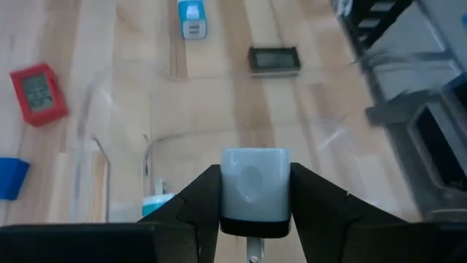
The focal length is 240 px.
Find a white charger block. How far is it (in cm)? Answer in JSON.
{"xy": [255, 167], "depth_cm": 9.4}
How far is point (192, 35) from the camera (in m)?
0.305
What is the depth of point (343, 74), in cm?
31.8
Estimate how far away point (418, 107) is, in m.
0.201
